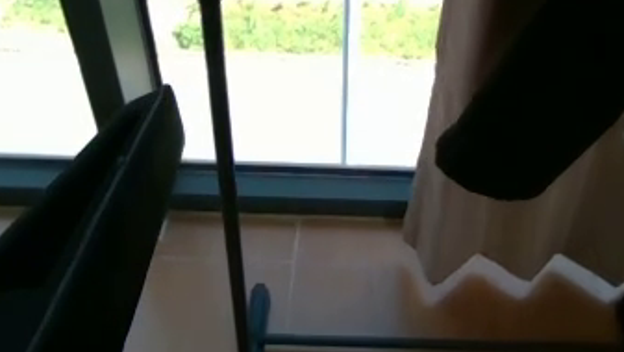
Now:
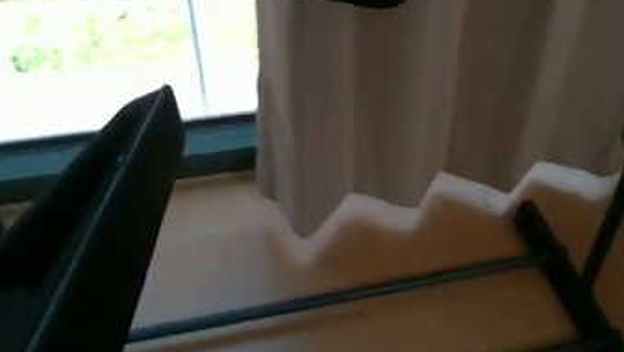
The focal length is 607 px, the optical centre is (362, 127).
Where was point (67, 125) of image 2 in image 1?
[264, 157]
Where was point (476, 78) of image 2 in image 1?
[604, 189]
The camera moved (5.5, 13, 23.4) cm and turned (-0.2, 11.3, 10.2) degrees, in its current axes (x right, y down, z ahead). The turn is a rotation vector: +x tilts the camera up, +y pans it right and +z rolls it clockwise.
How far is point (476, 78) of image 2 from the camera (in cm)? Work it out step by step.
Match in image 1: (604, 189)
Lens distortion: small
Without the rotation = (604, 189) rotated by (0.2, -11.3, -10.2) degrees = (481, 152)
Disparity in y = 152 − 78 = 74 px
Pixels from centre = 152 − 127 = 25 px
Depth = (focal length × move down − pixels from centre × move ahead) / disparity = (607 × 13 − 25 × 23.4) / 74 = (7891 − 585) / 74 = 7306 / 74 = 98.7 cm
